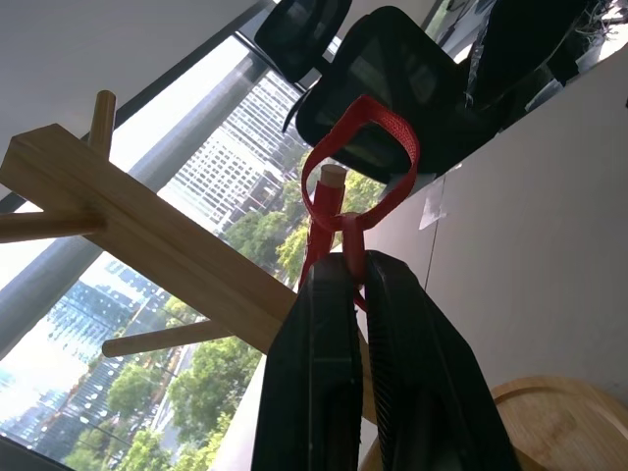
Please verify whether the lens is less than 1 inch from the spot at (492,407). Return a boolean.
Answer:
false
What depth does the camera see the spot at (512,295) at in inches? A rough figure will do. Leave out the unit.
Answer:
12
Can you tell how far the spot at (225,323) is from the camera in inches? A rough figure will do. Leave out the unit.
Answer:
6
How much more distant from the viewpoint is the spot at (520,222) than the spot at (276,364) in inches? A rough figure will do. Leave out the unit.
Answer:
11
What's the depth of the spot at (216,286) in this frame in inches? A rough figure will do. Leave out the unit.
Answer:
6
